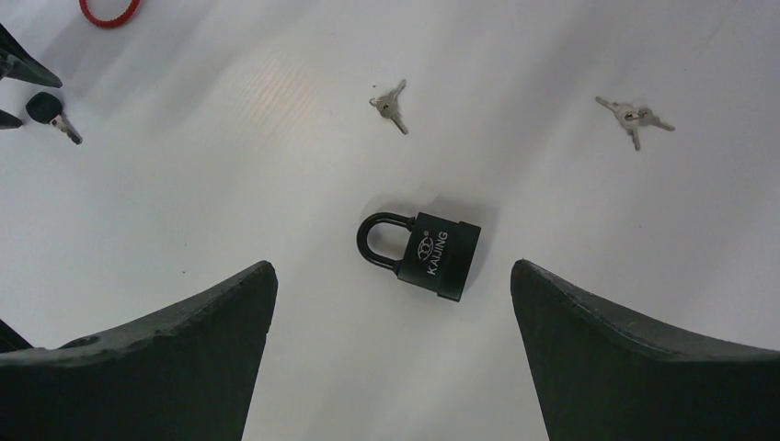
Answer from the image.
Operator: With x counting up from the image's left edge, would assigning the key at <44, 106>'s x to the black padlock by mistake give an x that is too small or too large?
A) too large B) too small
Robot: B) too small
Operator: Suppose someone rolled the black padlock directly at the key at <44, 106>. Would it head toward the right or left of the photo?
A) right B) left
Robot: B) left
